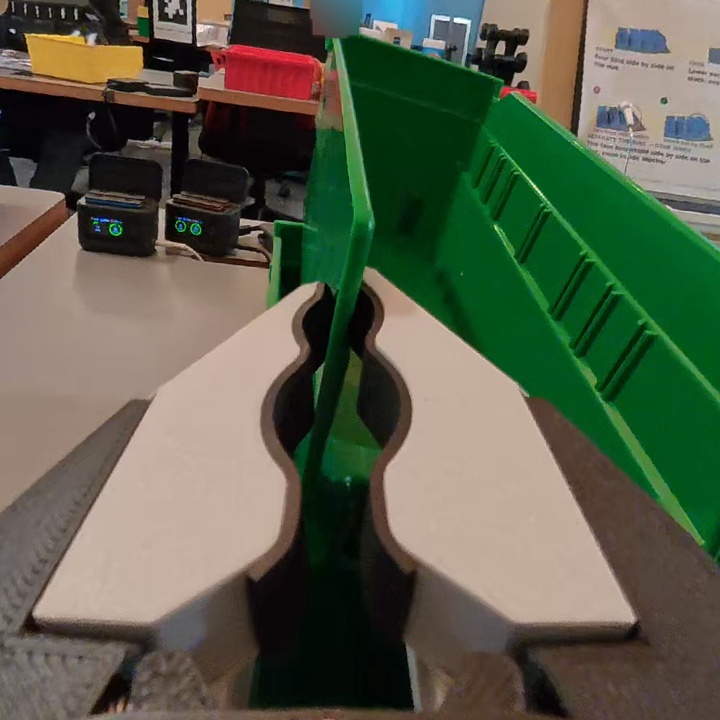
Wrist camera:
closer one (the green bin @ (633, 317), the spot at (22, 445)): the green bin @ (633, 317)
the spot at (25, 557) distance to camera: 7 centimetres
camera depth of the spot at (358, 503): 14 centimetres
